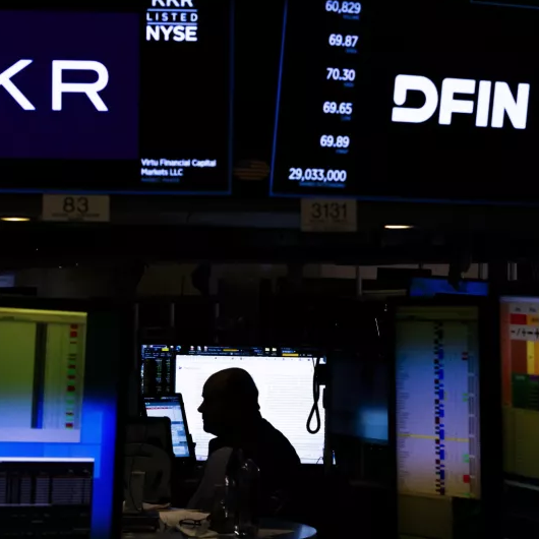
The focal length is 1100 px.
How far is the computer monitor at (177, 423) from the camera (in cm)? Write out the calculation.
Endpoints: (161, 395), (176, 457)
Actual span ≈ 39.4 cm
Apparent span = √((176 − 161)² + (457 − 395)²) = 64 px
Depth = focal length × actual span / apparent span = 1100 × 39.4 / 64 = 677.2 cm
